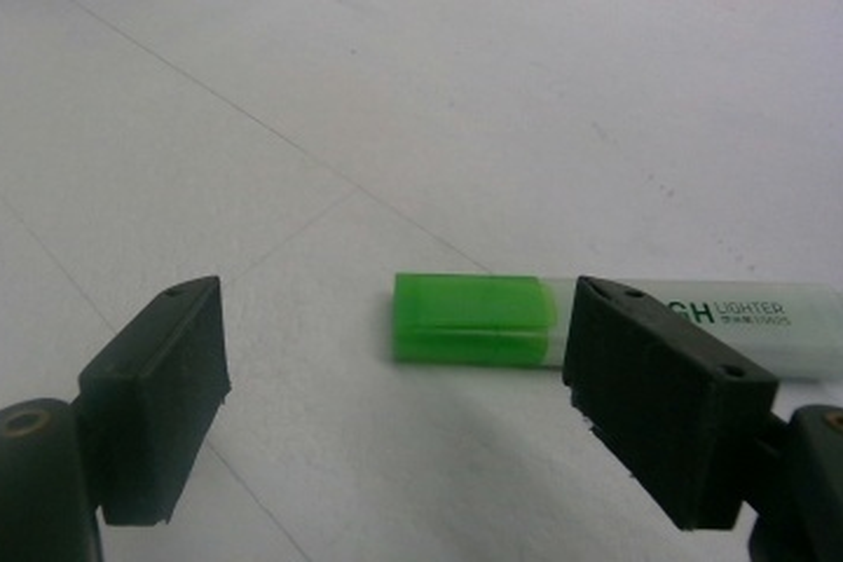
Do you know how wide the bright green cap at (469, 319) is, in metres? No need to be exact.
around 0.02 m
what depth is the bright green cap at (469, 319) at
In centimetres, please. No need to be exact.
around 14 cm
